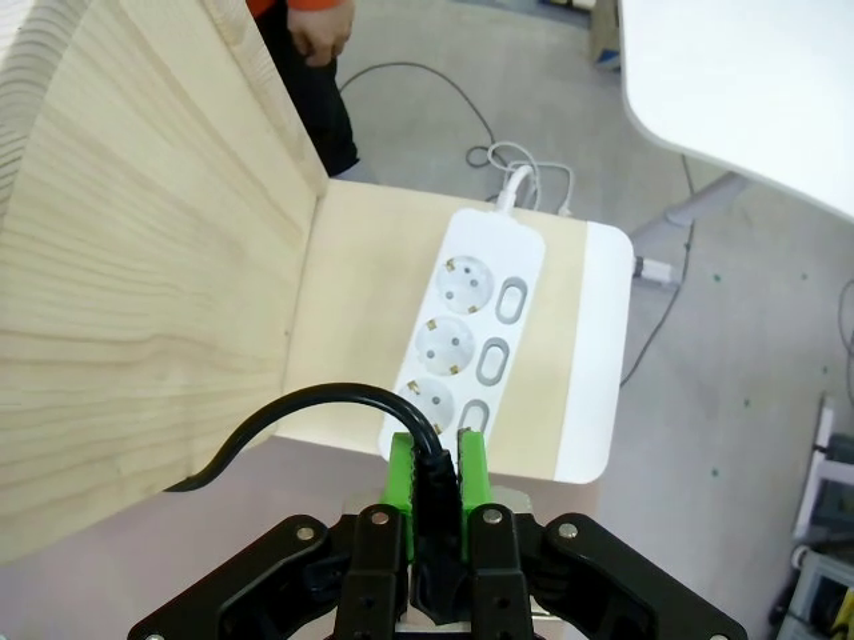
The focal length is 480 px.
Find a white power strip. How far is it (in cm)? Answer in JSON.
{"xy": [467, 340], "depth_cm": 31.0}
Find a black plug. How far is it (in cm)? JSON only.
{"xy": [430, 487], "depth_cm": 13.2}
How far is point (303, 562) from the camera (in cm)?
9.2
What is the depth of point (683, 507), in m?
1.27
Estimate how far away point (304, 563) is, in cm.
9.2
